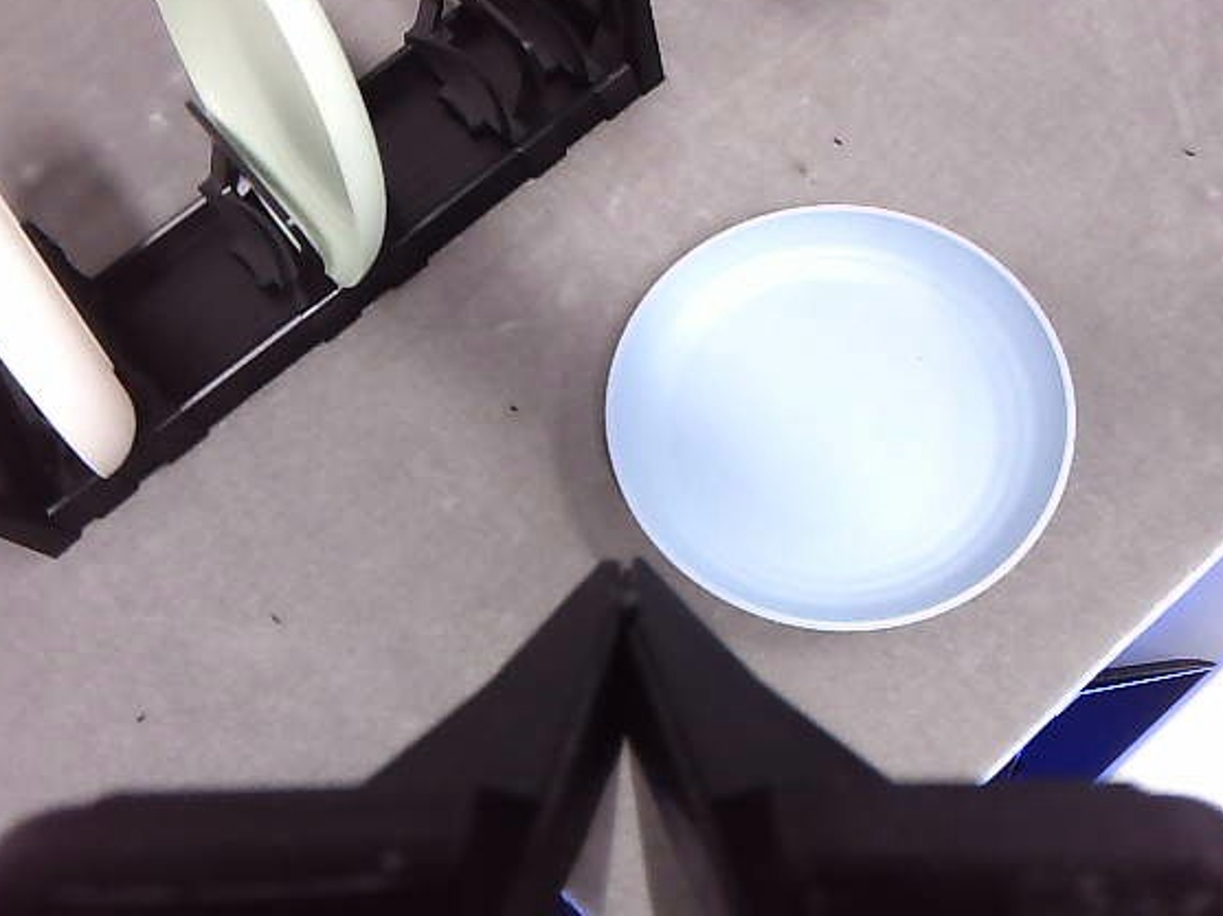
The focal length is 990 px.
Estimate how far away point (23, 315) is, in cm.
36.6
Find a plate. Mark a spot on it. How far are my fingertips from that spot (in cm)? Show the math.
Where the fingertips would meet: at (630, 630), depth ~ 12.3 cm
Plate: at (842, 394), depth ~ 45.3 cm
Ahead = object depth - fingertip depth = 45.3 - 12.3 = 33.0 cm
Right of the fingertips ~ 9.9 cm
Down from the fingertips ~ -2.8 cm
Straight-line distance = sqrt(ahead**2 + right**2 + down**2) = sqrt(33.0**2 + 9.9**2 + (-2.8)**2) = 34.6 cm
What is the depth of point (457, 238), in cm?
53.1
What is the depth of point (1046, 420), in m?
0.425
